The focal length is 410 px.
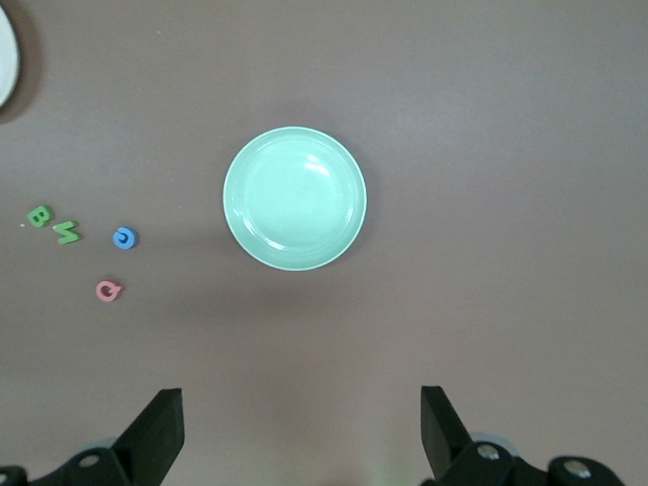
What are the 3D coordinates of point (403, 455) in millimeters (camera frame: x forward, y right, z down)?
(650, 131, 346)

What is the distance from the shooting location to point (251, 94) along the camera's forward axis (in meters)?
0.56

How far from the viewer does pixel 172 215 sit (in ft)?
1.96

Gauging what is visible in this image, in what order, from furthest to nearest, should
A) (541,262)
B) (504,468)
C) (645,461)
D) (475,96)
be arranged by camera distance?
(645,461) > (541,262) > (475,96) > (504,468)

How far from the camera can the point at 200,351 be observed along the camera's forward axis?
25.03 inches

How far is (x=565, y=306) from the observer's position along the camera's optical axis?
0.59 m

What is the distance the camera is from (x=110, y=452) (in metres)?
0.11

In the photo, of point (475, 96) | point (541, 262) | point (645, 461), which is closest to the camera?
point (475, 96)

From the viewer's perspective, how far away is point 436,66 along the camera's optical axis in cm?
54.1

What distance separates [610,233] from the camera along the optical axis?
1.859ft

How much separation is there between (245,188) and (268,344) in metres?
0.24

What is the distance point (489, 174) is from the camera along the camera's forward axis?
56.2 cm

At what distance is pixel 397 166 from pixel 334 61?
6.54 inches

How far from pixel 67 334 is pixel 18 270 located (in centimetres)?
12.5

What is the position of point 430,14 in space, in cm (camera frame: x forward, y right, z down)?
(53.0, 14.0, -30.2)

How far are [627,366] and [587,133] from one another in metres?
0.36

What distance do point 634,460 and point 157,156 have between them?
0.87 metres

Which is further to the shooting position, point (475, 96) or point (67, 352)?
point (67, 352)

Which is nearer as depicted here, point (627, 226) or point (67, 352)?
point (627, 226)

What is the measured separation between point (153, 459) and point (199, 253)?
0.50m

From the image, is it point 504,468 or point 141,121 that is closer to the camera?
point 504,468

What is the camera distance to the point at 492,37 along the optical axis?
530 mm

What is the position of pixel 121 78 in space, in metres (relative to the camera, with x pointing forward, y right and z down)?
(0.567, -0.283, -0.230)
